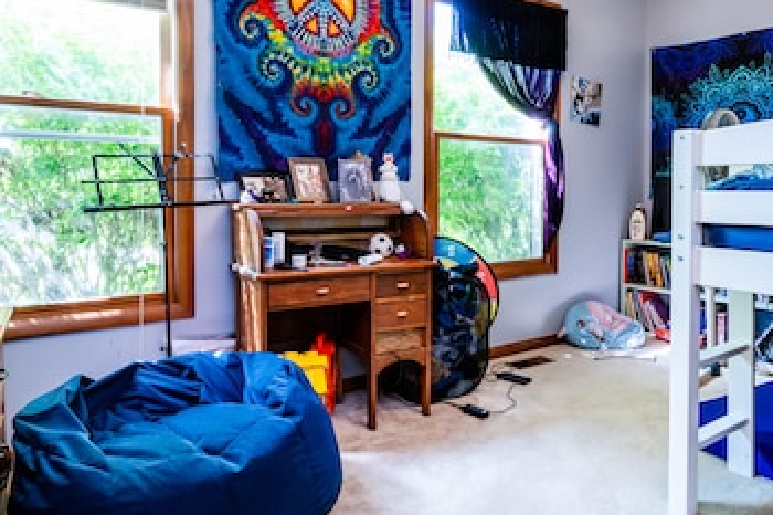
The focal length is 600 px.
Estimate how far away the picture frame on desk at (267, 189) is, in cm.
265.6
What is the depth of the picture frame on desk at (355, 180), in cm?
289.6
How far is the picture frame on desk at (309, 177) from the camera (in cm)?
277.3
